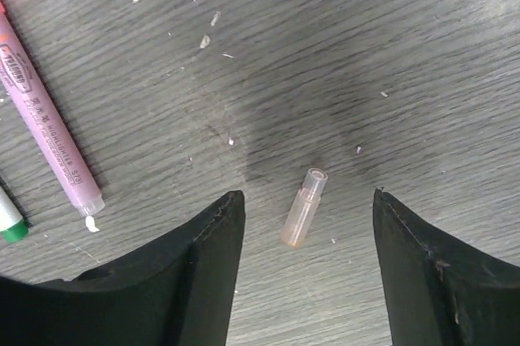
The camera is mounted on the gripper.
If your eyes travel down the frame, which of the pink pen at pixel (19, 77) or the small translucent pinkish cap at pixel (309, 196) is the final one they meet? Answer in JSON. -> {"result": "the small translucent pinkish cap"}
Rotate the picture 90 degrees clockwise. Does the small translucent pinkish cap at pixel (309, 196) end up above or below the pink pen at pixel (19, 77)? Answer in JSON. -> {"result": "below"}
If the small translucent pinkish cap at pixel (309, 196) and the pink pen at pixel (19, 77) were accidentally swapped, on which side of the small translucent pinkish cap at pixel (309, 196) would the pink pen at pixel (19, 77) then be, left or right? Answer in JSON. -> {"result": "right"}
